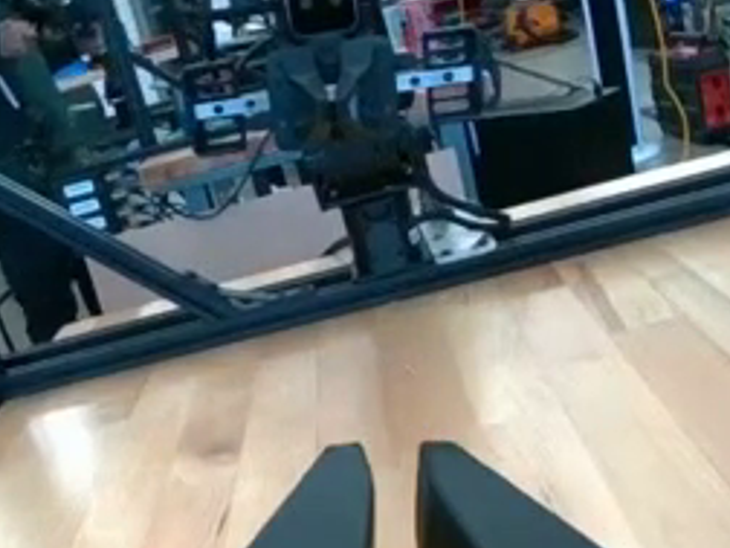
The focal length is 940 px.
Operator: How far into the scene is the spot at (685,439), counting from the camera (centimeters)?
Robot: 46.3 cm
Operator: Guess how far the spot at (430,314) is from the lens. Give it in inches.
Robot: 28.4 in
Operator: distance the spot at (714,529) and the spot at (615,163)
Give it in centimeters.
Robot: 265.1 cm
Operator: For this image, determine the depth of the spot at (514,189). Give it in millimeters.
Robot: 2859 mm
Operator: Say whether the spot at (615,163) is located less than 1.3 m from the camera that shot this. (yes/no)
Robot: no
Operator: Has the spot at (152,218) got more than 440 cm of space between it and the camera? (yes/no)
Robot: no
